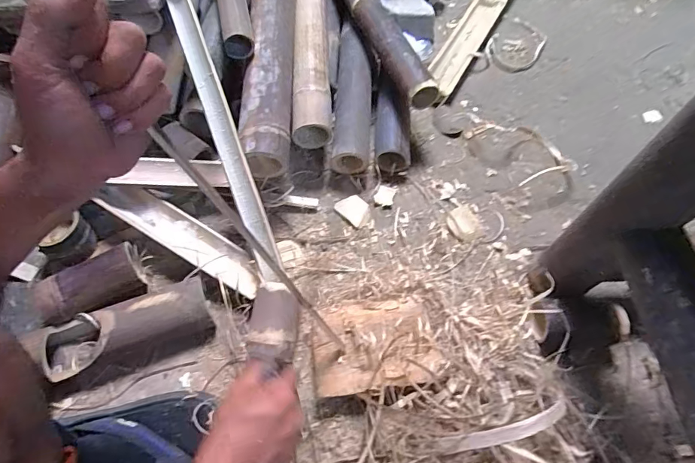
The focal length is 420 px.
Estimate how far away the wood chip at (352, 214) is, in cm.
71.6
